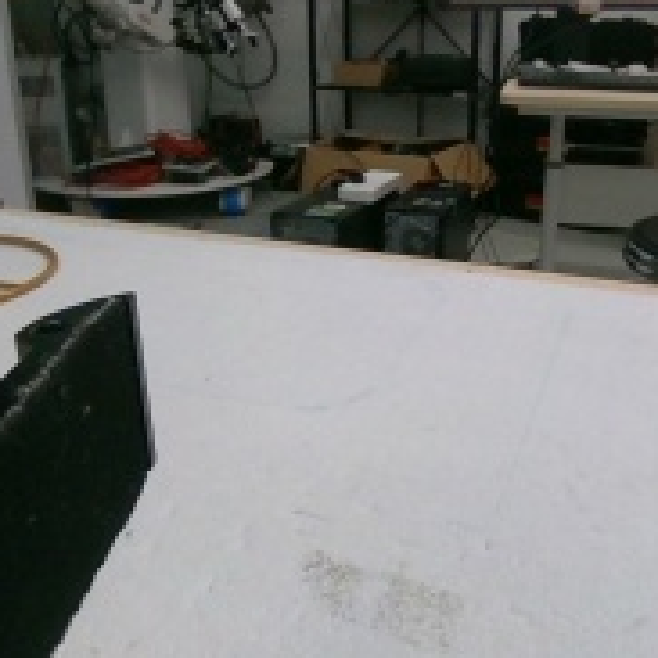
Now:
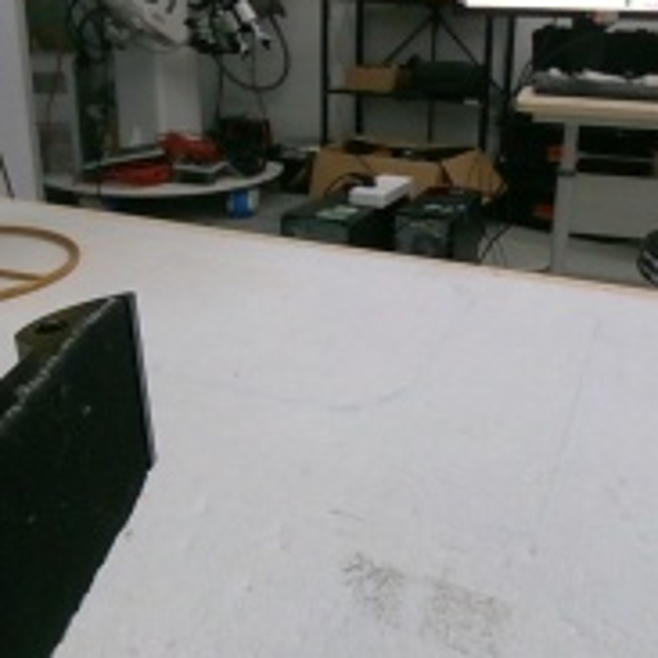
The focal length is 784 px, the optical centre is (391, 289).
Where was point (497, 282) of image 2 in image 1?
[470, 278]
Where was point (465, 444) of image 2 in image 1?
[429, 441]
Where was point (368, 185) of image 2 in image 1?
[356, 181]
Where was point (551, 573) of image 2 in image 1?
[505, 565]
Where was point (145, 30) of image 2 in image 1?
[131, 31]
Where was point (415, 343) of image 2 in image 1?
[385, 342]
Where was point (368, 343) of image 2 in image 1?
[339, 343]
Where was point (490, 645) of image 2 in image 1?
[441, 637]
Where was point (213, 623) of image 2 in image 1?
[174, 623]
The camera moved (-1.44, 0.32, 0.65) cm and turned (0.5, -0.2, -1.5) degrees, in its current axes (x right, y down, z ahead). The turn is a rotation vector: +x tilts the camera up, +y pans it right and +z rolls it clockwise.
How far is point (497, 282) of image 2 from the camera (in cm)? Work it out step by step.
In image 1: (470, 278)
Lens distortion: small
Corrected for the turn = (470, 278) rotated by (-0.5, 0.2, 1.5) degrees = (473, 287)
Shift in x = 473 - 497 = -24 px
Pixels from centre = 473 - 391 = 82 px
Depth = (focal length · move right - pixels from centre · move ahead) / shift = (784 · (-1.44) - 82 · 0.65) / (-24) = (-1128.96 - 53.3) / (-24) = -1182.26 / (-24) = 49.3 cm
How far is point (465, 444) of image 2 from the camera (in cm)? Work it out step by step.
In image 1: (429, 441)
Lens distortion: small
Corrected for the turn = (429, 441) rotated by (-0.5, 0.2, 1.5) degrees = (428, 449)
Shift in x = 428 - 465 = -37 px
Pixels from centre = 428 - 391 = 37 px
Depth = (focal length · move right - pixels from centre · move ahead) / shift = (784 · (-1.44) - 37 · 0.65) / (-37) = (-1128.96 - 24.05) / (-37) = -1153.01 / (-37) = 31.2 cm
